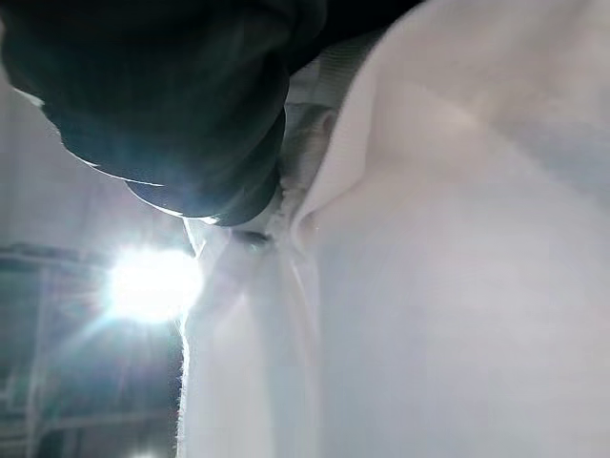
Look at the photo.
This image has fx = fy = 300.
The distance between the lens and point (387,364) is 3.6 inches.
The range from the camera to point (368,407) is 3.5 inches.
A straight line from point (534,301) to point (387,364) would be 1.8 inches long.
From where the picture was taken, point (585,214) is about 3.3 inches away.
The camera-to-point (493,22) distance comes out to 2.8 inches.
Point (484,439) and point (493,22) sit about 4.2 inches from each other.
